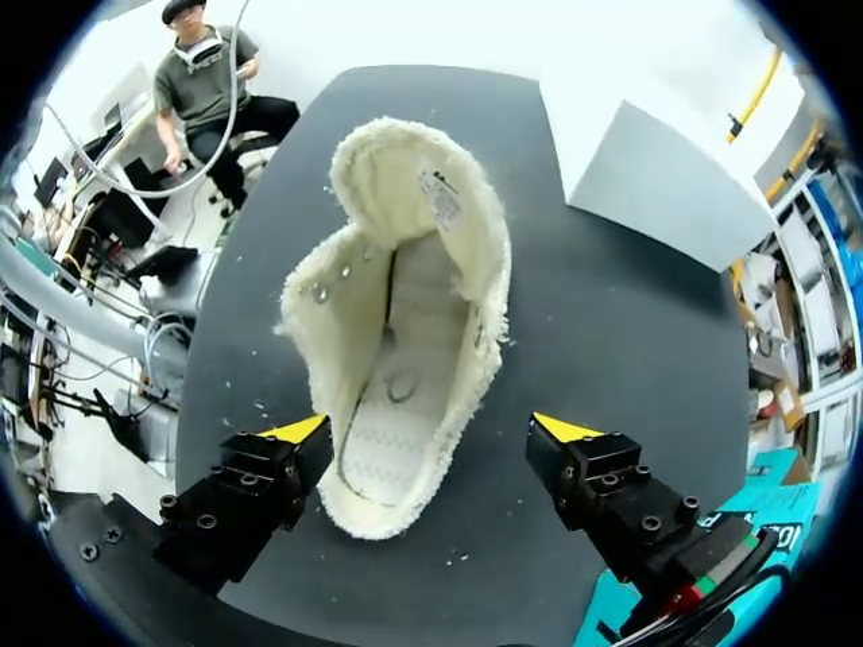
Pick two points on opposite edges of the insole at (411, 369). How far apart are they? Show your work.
True span ≈ 5.3 cm
Edges: (377, 360), (452, 380)
Span in pixels = √((452 - 377)² + (380 - 360)²) = 78 px
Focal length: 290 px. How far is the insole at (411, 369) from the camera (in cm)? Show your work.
Distance from the camera = focal length · true span / span in pixels = 290 · 5.3 / 78 = 19.7 cm
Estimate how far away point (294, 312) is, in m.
0.11
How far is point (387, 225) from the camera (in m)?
0.15
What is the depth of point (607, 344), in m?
0.21
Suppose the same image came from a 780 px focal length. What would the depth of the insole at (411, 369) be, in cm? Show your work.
Distance from the camera = focal length · true span / span in pixels = 780 · 5.3 / 78 = 53.0 cm
